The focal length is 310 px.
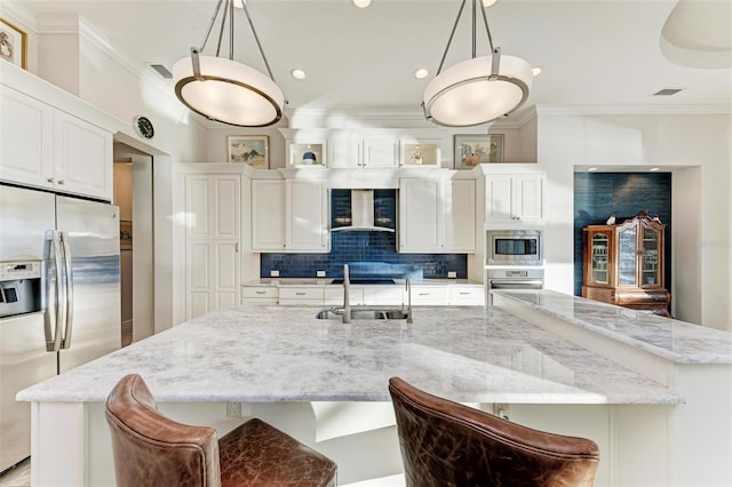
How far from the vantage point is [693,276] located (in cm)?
384

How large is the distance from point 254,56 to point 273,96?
1719mm

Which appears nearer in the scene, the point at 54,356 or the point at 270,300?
the point at 54,356

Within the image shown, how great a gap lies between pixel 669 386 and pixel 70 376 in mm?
1978

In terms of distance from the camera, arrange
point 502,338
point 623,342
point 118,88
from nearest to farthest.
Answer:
point 623,342 < point 502,338 < point 118,88

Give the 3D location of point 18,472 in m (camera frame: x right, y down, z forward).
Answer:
(-2.03, 1.34, 1.82)

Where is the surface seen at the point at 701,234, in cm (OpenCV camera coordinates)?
(406, -10, 376)

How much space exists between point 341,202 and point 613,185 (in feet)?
12.1

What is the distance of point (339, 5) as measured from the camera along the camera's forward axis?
223 cm

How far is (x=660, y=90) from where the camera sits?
3418 mm

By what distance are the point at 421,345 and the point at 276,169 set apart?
3.41 m

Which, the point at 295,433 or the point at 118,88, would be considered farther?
the point at 118,88

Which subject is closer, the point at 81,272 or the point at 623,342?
the point at 623,342

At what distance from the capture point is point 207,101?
5.10 feet

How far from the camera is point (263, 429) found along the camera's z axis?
43.7 inches

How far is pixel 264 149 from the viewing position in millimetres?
4324

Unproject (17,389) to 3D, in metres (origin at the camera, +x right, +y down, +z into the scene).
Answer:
(-1.98, 0.83, 1.77)

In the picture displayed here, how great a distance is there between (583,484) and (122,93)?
13.1 feet

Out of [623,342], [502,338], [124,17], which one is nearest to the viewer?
[623,342]

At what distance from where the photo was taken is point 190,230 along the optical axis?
376cm

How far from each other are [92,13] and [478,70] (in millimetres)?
2911

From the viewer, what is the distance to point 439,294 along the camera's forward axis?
3.66 meters

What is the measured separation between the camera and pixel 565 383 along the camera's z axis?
1027mm
